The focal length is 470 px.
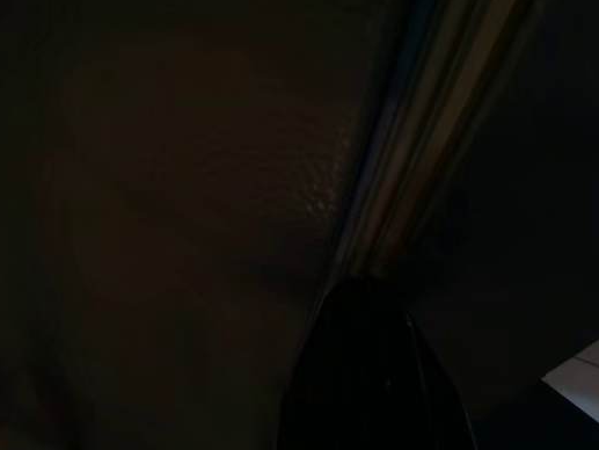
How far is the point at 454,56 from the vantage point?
0.223 feet

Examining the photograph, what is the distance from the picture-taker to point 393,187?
0.277ft

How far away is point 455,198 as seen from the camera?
85mm

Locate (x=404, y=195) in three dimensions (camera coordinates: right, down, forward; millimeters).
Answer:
(20, -5, 86)

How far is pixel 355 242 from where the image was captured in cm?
9.6

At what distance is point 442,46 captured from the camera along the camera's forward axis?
6.8 centimetres

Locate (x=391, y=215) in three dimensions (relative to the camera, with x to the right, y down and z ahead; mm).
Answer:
(18, -2, 90)

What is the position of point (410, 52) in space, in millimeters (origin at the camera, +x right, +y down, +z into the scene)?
(17, -26, 68)

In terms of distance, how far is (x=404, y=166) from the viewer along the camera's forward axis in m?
0.080

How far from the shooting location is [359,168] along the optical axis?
84 millimetres

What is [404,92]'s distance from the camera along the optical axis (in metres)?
0.072

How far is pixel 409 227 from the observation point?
92 millimetres
